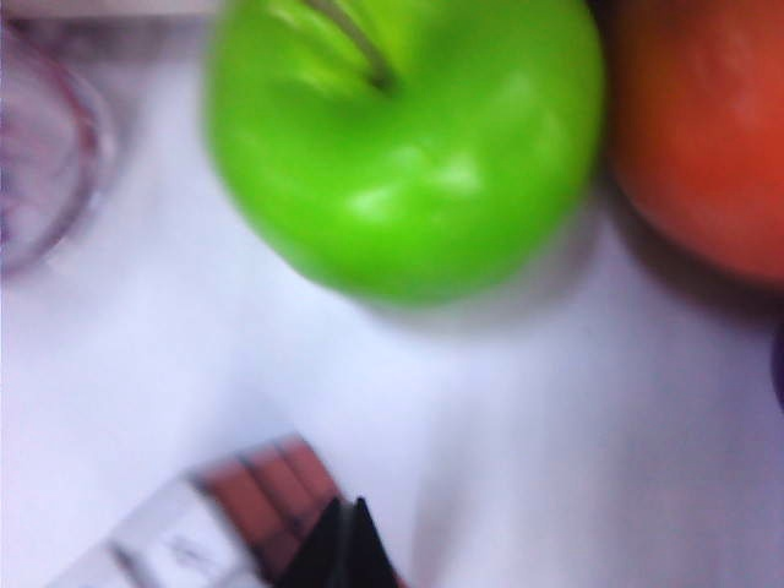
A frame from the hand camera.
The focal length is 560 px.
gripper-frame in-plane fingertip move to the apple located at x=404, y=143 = right 0.4 inches / up 2.1 inches
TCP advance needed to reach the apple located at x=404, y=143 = 1.2 inches
